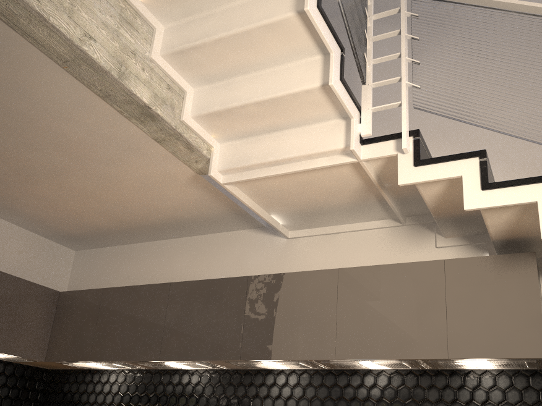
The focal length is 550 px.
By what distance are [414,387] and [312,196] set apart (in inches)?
49.0

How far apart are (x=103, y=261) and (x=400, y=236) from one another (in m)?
2.50

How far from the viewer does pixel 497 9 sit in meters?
2.66

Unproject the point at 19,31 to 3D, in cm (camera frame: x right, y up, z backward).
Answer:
(-100, 68, -226)

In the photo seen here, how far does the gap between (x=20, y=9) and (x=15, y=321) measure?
238 cm

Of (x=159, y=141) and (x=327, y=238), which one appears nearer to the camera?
(x=159, y=141)

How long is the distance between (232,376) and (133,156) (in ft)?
5.10

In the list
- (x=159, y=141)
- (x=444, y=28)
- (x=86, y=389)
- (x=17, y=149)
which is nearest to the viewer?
(x=444, y=28)

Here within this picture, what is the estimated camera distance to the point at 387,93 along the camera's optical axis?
3936mm

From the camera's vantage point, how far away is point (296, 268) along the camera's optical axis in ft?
12.1

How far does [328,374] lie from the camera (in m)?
3.26

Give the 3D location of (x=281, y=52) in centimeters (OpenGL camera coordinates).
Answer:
(5, 72, -266)

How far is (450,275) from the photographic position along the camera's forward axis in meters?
2.83

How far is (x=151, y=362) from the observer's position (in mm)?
3533

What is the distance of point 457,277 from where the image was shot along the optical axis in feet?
9.20

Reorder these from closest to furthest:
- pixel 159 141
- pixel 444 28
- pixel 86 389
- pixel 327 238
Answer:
pixel 444 28 → pixel 159 141 → pixel 327 238 → pixel 86 389

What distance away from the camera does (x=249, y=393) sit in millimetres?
3457

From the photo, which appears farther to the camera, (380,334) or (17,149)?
(17,149)

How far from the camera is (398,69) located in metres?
3.98

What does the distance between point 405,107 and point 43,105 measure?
1.76 meters

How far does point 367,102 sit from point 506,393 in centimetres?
168

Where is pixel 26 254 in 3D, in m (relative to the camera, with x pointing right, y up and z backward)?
(-1.92, -0.41, -4.36)

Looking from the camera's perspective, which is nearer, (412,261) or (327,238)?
(412,261)
